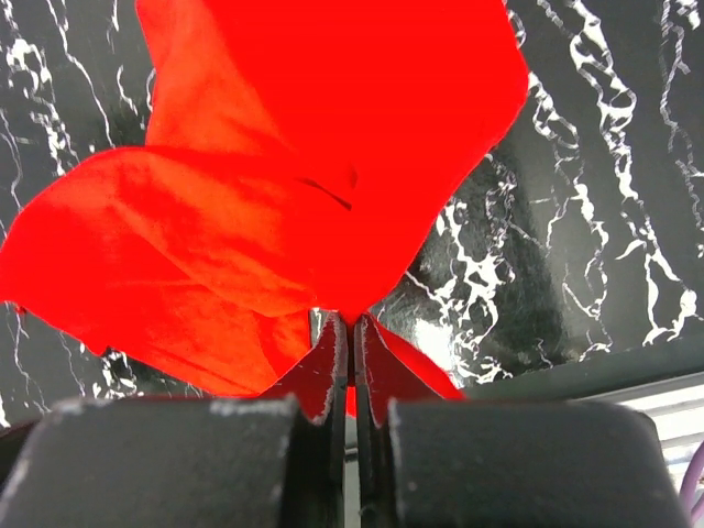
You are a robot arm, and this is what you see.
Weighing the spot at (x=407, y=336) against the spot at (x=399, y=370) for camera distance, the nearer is the spot at (x=399, y=370).
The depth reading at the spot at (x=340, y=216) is 34.8 centimeters.
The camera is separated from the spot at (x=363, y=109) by 31.2 centimeters.
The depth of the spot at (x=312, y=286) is 35.6 centimeters.
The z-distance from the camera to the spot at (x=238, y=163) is 33.9 centimeters.
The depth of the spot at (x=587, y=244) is 34.4 centimeters.
